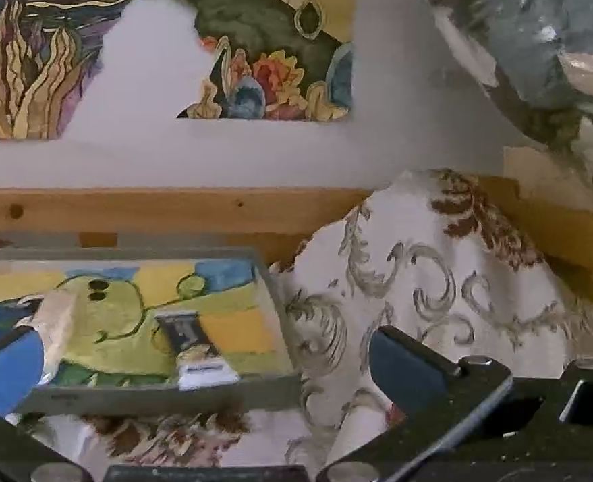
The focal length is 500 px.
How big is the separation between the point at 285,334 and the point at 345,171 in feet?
1.052

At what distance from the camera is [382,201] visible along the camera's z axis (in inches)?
21.28

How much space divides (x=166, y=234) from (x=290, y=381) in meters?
0.296

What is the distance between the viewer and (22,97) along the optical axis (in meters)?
0.597

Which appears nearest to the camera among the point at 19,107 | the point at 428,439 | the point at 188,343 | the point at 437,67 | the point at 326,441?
the point at 428,439

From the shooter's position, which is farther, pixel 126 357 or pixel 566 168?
pixel 566 168

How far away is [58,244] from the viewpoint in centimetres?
58.4

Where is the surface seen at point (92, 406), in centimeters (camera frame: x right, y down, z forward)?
(-15.4, 13.2, 35.5)

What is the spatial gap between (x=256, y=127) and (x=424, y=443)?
0.636m

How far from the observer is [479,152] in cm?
74.1

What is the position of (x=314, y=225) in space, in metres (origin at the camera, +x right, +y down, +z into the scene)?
(0.023, -0.020, 0.638)

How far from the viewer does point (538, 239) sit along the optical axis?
1.911ft

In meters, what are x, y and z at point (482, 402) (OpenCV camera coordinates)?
(0.032, 0.027, 0.079)

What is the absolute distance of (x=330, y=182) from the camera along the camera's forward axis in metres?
0.706

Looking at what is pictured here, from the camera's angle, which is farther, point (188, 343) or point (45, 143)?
point (45, 143)

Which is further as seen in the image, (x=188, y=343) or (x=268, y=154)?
(x=268, y=154)

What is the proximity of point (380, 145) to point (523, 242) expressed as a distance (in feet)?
0.978

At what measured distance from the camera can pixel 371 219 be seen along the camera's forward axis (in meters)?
0.531

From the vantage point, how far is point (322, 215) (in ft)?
2.092

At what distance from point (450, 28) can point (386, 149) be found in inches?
8.50

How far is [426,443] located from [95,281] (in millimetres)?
549

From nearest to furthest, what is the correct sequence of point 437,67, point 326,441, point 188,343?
point 326,441
point 188,343
point 437,67

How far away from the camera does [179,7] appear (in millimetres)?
618
